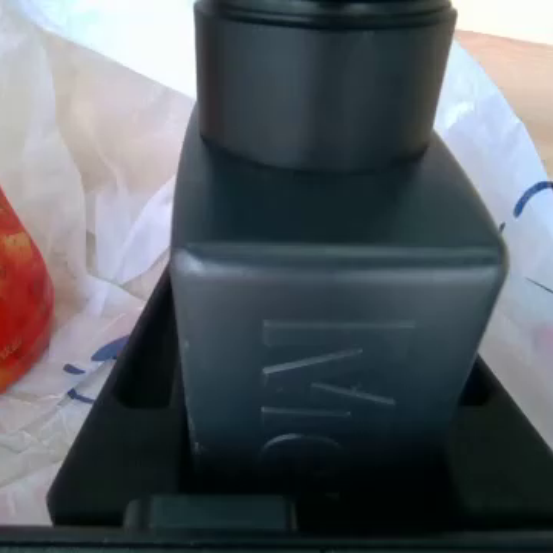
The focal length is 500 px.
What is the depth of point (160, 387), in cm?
8.3
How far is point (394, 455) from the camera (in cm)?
6.6
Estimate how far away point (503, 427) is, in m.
0.07
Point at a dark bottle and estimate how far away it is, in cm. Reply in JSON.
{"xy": [338, 266], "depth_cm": 4.9}
